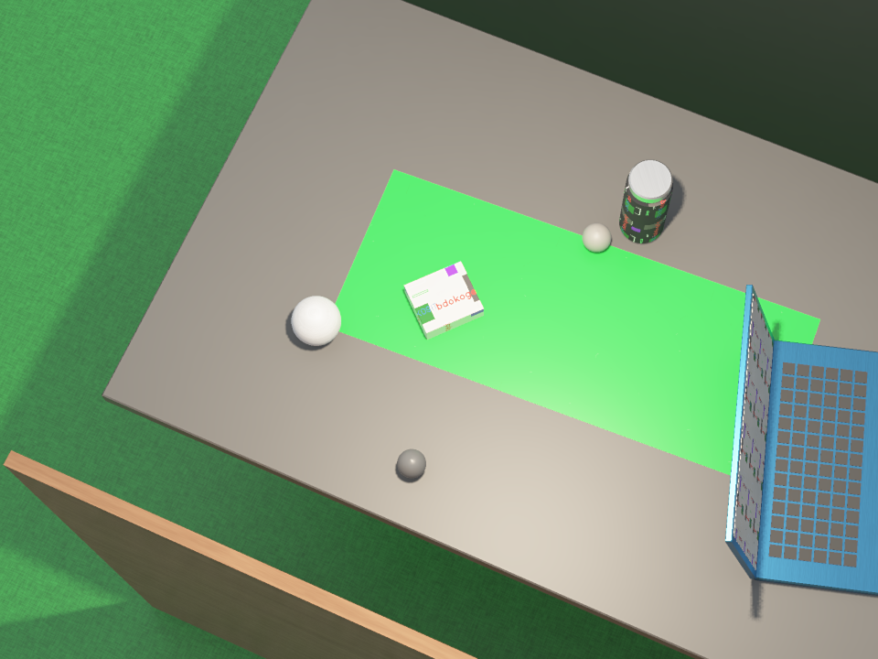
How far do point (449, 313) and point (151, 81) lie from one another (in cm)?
130.3

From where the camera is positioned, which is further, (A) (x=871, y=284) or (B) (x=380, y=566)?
(B) (x=380, y=566)

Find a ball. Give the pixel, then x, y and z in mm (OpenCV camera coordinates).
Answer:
[315, 320], at (-162, -11, 2296)

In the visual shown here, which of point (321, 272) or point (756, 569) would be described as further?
point (321, 272)

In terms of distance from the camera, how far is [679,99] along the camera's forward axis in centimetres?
282.0

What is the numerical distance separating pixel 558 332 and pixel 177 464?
1050mm

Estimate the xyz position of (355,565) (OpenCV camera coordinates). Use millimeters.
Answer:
(-148, 417, 3082)

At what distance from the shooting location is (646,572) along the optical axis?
2.24m

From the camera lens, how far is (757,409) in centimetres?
220.3

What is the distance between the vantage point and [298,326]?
230.5cm

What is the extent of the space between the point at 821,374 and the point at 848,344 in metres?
0.06

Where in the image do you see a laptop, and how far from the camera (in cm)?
(804, 461), 226.9 cm

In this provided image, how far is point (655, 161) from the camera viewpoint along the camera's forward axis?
226.0cm

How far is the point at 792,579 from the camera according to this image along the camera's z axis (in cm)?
222.0

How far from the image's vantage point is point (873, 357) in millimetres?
2313

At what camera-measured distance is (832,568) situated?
2.22m

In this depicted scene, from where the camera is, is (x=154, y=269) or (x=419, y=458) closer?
(x=419, y=458)

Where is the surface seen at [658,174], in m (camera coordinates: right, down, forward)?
(0.283, -0.201, 2.254)

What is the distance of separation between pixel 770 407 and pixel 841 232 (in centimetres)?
27.7
